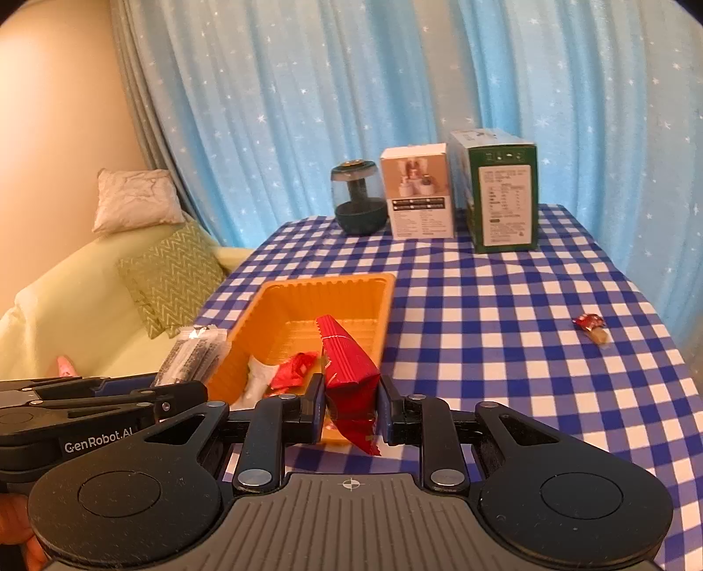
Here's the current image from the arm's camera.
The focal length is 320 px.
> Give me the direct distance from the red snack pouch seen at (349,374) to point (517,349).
approximately 33.5 cm
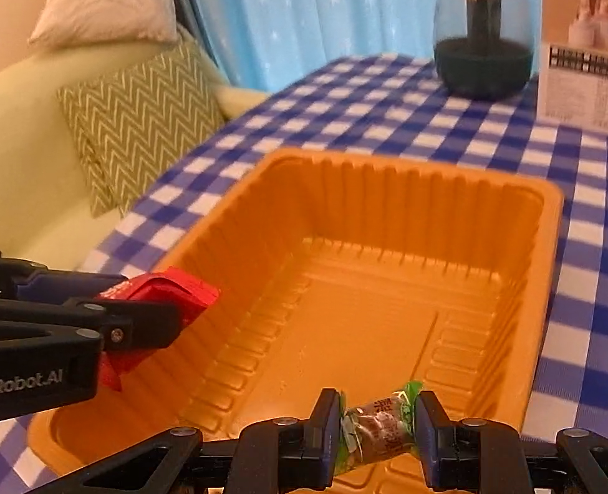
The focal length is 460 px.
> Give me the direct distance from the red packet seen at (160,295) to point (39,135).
approximately 117.3 cm
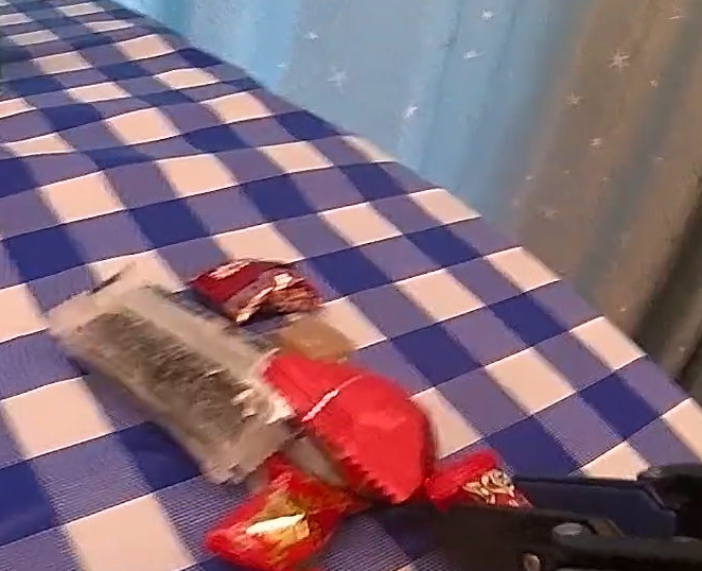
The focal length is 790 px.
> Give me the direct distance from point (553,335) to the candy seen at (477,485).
approximately 13.0 cm
